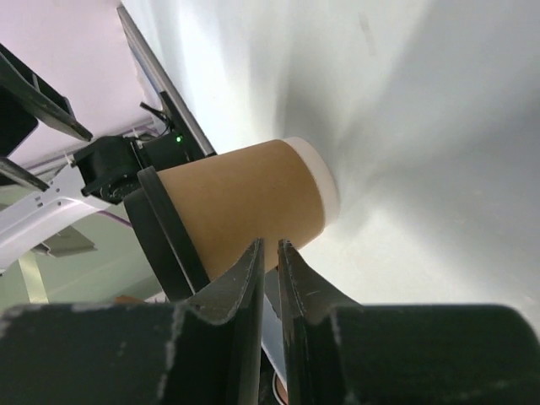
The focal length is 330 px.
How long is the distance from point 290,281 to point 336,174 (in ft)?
0.318

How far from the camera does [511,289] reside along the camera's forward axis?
4.31 inches

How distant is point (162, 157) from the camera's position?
463 millimetres

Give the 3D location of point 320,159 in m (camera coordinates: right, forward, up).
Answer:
(0.026, 0.182, 0.025)

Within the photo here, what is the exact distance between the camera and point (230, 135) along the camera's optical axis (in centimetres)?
31.6

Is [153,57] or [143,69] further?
[143,69]

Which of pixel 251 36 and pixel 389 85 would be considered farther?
pixel 251 36

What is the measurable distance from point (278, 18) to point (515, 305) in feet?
0.519

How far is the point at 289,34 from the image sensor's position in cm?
16.0

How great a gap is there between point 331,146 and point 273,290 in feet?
0.961

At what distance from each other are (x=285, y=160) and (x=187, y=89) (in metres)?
0.264

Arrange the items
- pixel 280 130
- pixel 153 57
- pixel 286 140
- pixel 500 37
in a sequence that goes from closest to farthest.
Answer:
1. pixel 500 37
2. pixel 286 140
3. pixel 280 130
4. pixel 153 57

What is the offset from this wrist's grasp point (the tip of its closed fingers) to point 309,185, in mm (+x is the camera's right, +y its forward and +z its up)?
(20, 24, 27)

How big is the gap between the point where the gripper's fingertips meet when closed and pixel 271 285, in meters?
0.288

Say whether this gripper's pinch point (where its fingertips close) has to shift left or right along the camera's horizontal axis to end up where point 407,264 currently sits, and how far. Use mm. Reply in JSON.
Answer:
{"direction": "right", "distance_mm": 64}

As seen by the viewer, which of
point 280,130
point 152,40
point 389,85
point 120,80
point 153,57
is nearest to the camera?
point 389,85

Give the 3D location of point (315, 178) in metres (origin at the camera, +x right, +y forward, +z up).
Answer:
(0.022, 0.176, 0.014)

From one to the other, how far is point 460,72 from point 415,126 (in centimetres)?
2.5

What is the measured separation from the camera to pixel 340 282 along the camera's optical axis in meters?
0.235

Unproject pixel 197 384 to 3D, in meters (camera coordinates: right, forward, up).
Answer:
(-0.011, 0.048, -0.026)

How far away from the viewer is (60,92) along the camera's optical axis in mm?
658

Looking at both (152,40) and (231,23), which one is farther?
(152,40)

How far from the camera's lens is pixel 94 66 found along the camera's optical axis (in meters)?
0.653

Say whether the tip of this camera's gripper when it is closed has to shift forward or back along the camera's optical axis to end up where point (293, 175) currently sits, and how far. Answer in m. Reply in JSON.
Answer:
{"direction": "forward", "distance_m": 0.022}

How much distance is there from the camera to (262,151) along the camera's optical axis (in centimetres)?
18.0

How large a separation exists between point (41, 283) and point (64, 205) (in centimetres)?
157.5

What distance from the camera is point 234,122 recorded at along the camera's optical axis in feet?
0.960
